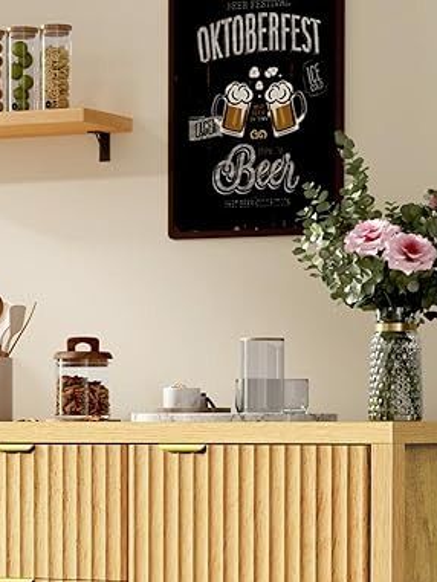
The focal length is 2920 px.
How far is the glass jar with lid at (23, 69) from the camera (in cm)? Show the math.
Edges: (23, 26), (23, 111)
True span ≈ 17.6 cm
Apparent span = 111 − 26 = 85 px
Depth = focal length × true span / apparent span = 2920 × 17.6 / 85 = 604.6 cm
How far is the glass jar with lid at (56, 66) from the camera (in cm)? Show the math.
Edges: (56, 23), (56, 109)
True span ≈ 17.7 cm
Apparent span = 109 − 23 = 86 px
Depth = focal length × true span / apparent span = 2920 × 17.7 / 86 = 601.0 cm
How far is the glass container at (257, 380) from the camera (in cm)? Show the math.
Edges: (263, 336), (259, 414)
True span ≈ 14.6 cm
Apparent span = √((263 − 259)² + (414 − 336)²) = 78 px
Depth = focal length × true span / apparent span = 2920 × 14.6 / 78 = 546.6 cm
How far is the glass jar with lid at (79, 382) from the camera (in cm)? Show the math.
Edges: (82, 335), (82, 418)
True span ≈ 16.3 cm
Apparent span = 418 − 335 = 83 px
Depth = focal length × true span / apparent span = 2920 × 16.3 / 83 = 573.4 cm
